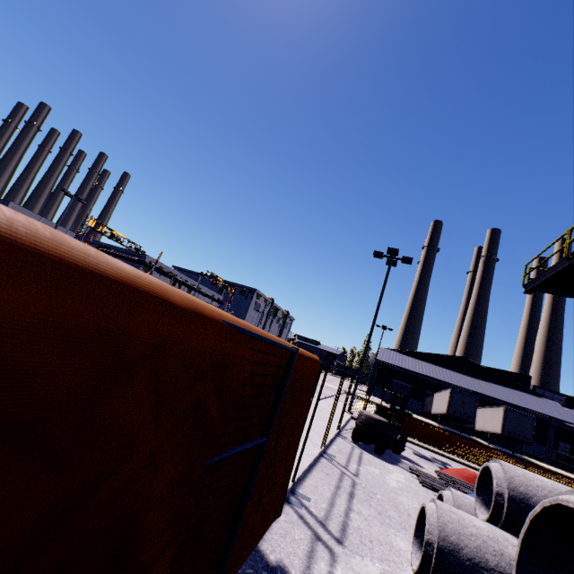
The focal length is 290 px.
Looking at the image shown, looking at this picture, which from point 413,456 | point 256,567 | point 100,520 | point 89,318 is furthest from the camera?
point 413,456

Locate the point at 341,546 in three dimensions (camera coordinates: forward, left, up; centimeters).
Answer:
(396, -75, -359)

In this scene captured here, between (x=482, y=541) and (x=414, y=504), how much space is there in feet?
10.9

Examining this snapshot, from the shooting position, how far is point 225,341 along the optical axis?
1268 mm

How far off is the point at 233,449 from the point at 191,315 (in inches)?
42.0

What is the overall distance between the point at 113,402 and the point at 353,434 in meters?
11.2

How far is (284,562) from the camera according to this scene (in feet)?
10.8

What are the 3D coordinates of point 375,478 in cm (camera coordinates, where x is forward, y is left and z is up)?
(730, -225, -487)

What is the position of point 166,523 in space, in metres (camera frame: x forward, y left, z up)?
(1.19, 0.50, -0.98)

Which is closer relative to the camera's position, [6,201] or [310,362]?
[310,362]

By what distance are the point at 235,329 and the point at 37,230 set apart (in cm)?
89

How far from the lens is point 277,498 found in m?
3.29

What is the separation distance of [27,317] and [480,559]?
17.3 feet

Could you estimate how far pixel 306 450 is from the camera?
705 centimetres

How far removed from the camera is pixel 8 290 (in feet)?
1.61

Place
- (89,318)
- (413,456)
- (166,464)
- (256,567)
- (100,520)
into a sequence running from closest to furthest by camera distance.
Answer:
(89,318) → (100,520) → (166,464) → (256,567) → (413,456)

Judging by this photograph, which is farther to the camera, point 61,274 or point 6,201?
point 6,201

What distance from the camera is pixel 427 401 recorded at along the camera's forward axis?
42.2m

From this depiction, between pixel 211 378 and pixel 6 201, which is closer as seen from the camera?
pixel 211 378

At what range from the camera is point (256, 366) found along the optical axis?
5.53 feet

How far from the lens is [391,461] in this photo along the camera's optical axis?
31.5 feet

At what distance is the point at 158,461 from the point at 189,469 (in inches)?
11.6

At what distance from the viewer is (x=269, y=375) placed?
6.09ft
